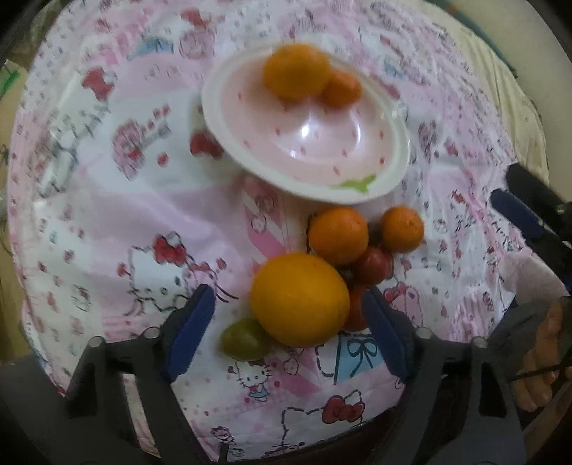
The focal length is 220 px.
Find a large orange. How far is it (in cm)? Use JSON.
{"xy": [299, 296], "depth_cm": 11.7}
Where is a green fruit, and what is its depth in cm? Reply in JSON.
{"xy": [245, 341], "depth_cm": 11.8}
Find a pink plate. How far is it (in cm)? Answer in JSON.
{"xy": [348, 155], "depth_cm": 19.2}
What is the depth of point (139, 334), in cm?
11.0
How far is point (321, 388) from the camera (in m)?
0.132
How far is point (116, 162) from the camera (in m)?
0.123
